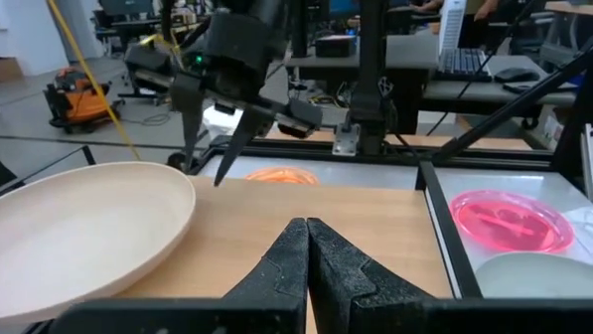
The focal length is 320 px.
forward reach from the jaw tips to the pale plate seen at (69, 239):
0.162 metres.
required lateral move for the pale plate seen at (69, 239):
Left.
